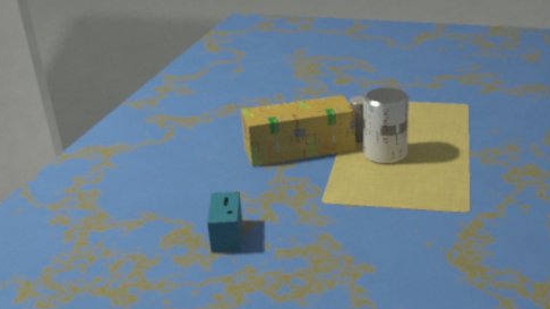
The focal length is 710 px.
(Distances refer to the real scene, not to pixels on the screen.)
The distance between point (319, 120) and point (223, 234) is 0.306 m.
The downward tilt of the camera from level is 28 degrees.
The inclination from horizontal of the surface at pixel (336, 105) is 0 degrees.
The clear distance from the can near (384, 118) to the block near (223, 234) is 0.259 m.
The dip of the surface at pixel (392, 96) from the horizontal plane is 0 degrees.
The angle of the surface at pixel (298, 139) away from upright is 0 degrees.
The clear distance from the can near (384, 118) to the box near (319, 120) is 0.017 m.
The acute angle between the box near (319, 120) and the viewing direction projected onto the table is 79 degrees.
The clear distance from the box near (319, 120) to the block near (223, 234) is 0.161 m.
